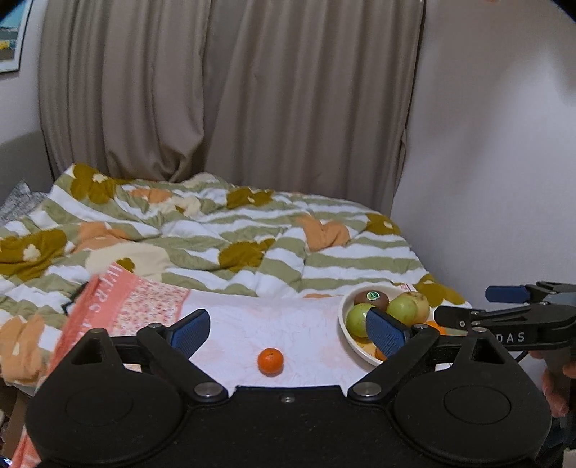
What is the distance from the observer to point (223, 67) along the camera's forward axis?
109.9cm

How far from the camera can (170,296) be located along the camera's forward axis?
455mm

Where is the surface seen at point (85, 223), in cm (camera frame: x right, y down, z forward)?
(-75.9, -10.3, 79.1)

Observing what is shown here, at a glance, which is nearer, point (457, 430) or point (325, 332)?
point (457, 430)

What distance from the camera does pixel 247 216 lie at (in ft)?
3.67

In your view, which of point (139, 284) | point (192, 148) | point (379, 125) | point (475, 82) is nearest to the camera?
point (139, 284)

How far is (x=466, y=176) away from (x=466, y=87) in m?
0.41

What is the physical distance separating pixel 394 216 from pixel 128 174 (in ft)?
4.97

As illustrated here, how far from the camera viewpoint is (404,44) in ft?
3.38

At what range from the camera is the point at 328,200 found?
1.42m

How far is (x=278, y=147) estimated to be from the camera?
4.631 feet

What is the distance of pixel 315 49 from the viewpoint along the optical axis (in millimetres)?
1071

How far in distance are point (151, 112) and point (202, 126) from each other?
30.2 cm

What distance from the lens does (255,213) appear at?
1150mm

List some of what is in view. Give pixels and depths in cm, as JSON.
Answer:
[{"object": "striped flowered quilt", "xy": [251, 234], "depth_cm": 98.8}, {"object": "small tangerine", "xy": [270, 361], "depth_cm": 33.8}, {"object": "pink patterned towel", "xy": [119, 298], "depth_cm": 41.0}, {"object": "white wall", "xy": [485, 162], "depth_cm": 78.3}]

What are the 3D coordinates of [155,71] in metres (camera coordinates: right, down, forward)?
(-0.645, -0.876, 0.971)

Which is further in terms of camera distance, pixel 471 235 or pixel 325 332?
pixel 471 235

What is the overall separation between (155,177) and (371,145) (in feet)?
4.03
